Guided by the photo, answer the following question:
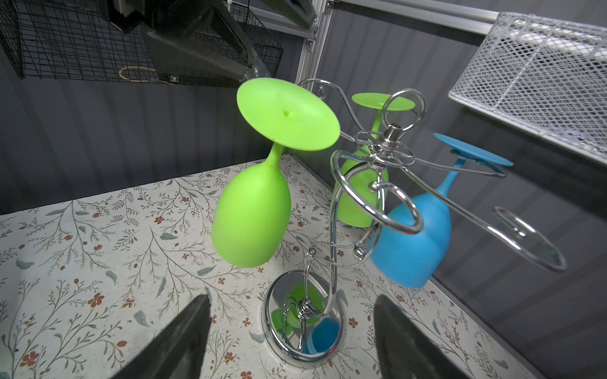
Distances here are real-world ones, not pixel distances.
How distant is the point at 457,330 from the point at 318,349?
1.019 feet

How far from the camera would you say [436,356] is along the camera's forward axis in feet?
0.205

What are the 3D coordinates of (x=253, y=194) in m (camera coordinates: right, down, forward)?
(-0.036, 0.008, 0.194)

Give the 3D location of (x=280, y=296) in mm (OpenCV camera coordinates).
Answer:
(-20, 186, 379)

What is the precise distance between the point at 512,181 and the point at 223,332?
56.7cm

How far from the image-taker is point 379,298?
0.309 feet

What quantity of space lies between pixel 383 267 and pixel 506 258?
0.346 meters

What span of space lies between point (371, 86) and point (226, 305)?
573 millimetres

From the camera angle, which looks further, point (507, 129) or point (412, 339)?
point (507, 129)

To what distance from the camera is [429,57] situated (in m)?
0.448

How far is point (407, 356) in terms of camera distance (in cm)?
7.2

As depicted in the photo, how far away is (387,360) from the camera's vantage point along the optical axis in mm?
84

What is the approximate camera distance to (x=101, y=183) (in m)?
0.510

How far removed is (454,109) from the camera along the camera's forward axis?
1.429 feet

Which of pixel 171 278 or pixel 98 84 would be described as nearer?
pixel 171 278

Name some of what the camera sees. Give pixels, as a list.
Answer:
- wine glass rack (389,136)

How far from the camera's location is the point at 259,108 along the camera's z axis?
0.144 metres

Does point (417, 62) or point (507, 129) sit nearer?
point (507, 129)
